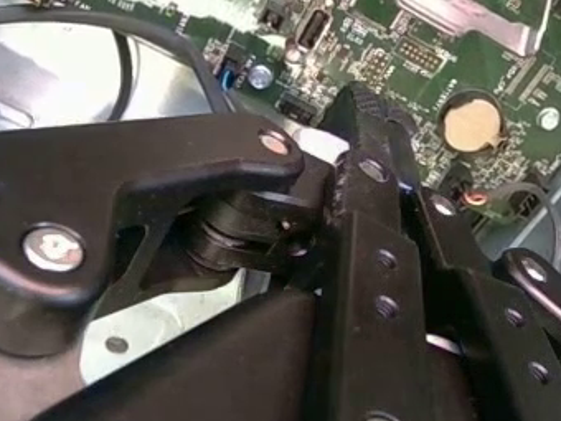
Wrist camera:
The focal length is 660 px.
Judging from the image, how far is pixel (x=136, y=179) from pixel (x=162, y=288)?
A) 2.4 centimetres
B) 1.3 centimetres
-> A) 2.4 centimetres
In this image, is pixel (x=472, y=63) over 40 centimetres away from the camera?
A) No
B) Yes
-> A) No
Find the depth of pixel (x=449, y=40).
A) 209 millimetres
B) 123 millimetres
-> A) 209 millimetres
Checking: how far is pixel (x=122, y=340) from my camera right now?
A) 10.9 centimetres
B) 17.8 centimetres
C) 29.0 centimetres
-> B) 17.8 centimetres
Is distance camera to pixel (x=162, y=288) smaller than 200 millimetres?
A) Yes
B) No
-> A) Yes
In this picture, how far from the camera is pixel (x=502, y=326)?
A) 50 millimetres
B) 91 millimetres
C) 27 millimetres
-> B) 91 millimetres
